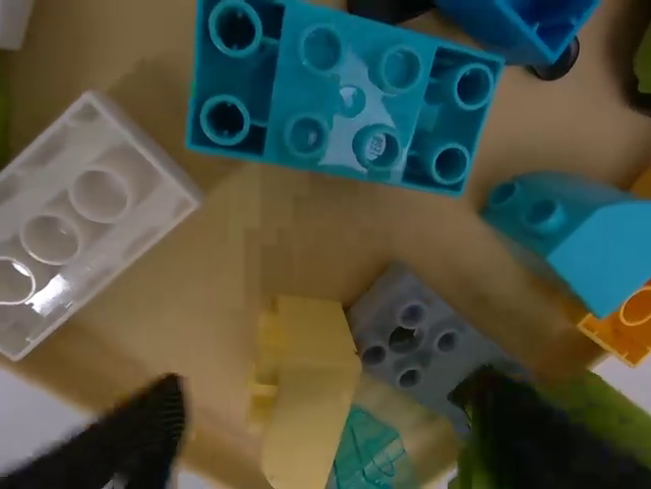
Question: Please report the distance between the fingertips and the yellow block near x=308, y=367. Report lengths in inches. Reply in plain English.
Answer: Around 0.4 inches to the yellow block near x=308, y=367.

